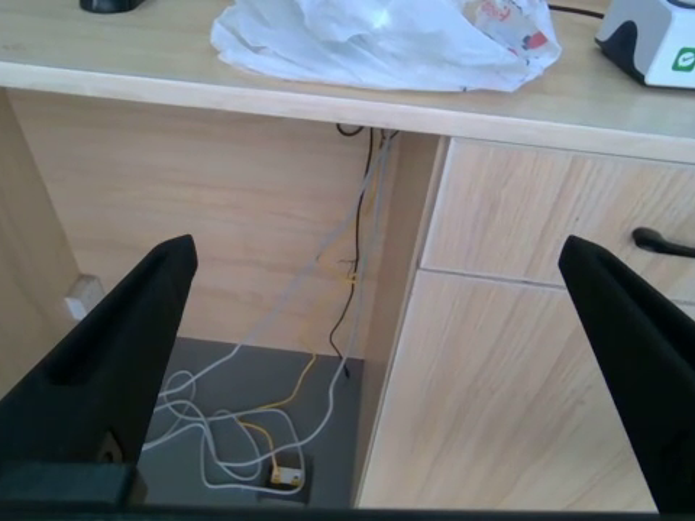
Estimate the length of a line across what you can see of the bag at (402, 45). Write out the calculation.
Physical span ≈ 26.0 cm
Edges: (213, 45), (558, 45)
Span in the image = 558 - 213 = 345 px
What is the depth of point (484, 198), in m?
0.36
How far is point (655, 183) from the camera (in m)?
0.33
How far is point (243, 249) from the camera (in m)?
1.07
